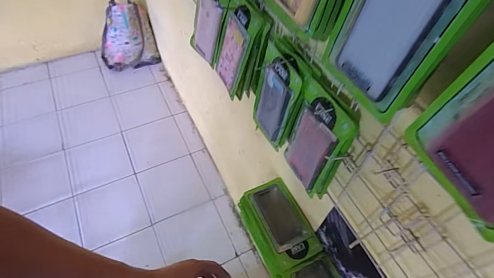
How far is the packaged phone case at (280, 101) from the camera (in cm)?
58.5
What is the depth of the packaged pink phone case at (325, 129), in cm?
51.4
